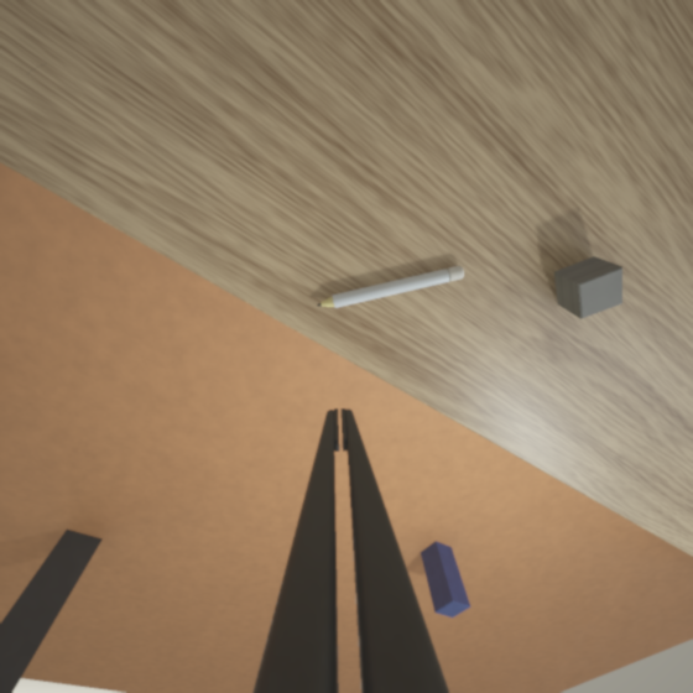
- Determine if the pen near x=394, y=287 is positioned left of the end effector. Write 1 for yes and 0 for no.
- 0
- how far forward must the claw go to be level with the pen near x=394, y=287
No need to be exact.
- approximately 12 centimetres
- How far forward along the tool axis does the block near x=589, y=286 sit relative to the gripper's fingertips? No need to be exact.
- approximately 10 centimetres
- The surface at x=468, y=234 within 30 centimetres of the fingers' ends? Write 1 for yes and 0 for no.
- 1
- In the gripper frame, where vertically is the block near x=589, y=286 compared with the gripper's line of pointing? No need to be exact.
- up 1 centimetre
